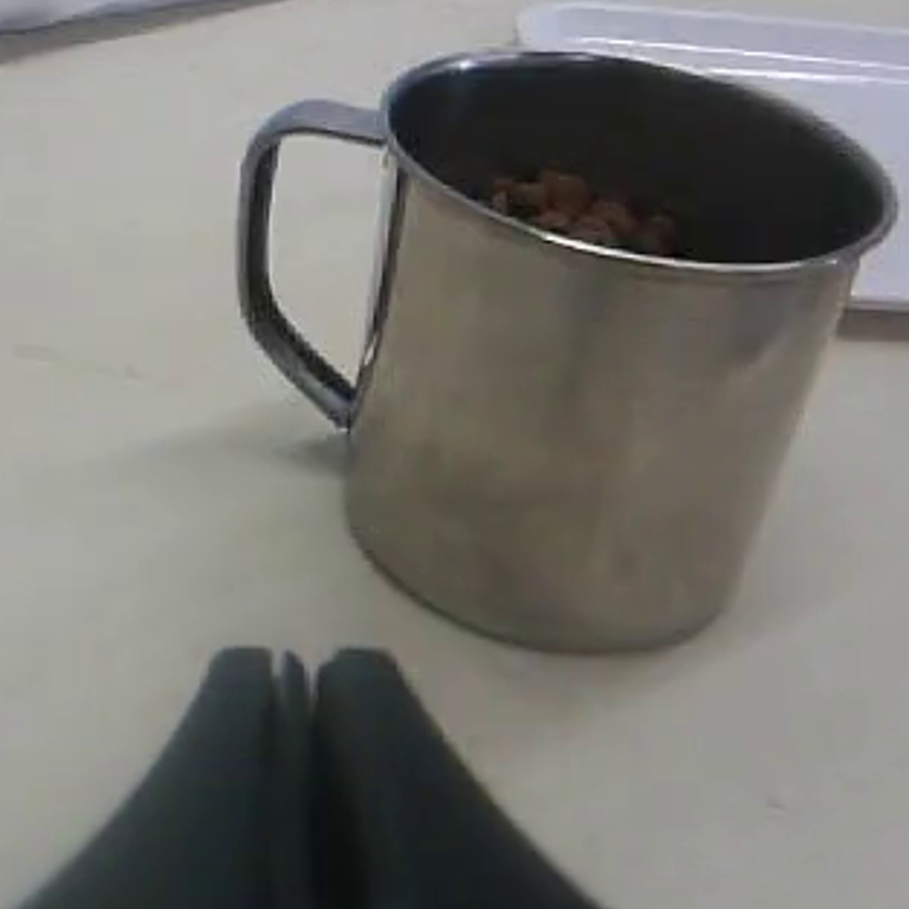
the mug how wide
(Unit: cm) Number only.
10.2
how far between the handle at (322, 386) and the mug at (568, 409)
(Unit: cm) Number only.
6.4
